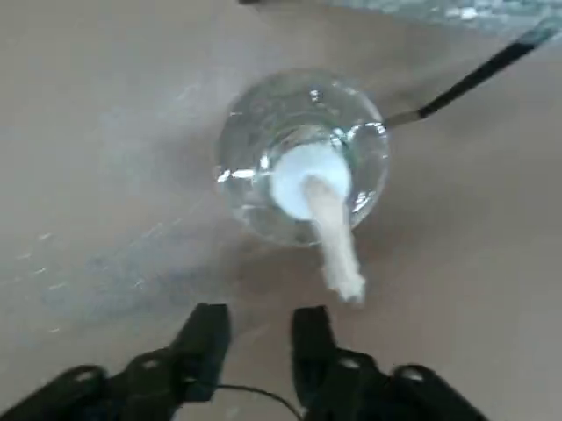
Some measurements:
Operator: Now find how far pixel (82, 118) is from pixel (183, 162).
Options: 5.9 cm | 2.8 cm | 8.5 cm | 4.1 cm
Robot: 5.9 cm
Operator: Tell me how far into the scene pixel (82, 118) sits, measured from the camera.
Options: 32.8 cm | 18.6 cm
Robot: 18.6 cm
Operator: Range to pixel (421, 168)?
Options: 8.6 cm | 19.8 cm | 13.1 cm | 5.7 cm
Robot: 19.8 cm
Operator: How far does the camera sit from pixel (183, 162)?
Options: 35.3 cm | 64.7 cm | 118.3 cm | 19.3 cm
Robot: 19.3 cm
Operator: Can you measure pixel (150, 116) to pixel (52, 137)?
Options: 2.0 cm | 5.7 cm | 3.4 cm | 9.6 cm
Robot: 5.7 cm
